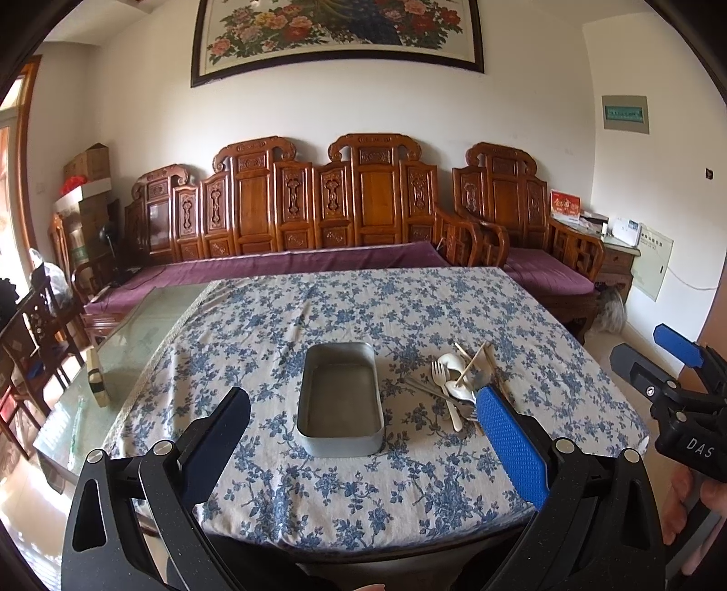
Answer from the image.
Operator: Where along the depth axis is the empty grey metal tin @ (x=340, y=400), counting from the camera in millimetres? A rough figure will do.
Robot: 462 mm
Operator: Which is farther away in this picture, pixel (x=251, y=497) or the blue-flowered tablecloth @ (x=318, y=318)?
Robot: The blue-flowered tablecloth @ (x=318, y=318)
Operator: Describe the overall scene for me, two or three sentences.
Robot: A bright room with white walls, seen through a wide-angle camera with black gripper jaws in the foreground. A table with a patterned cloth holds an empty rectangular container and a small pile of utensils. Behind it are an ornate carved bench and matching armchair with purple seat covers, under a large framed floral picture.
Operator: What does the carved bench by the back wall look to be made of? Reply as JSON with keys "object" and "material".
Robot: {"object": "carved bench", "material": "wood"}
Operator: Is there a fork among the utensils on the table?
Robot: Yes, there's a fork.
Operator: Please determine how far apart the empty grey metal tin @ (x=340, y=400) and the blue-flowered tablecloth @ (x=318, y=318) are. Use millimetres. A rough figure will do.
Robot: 276 mm
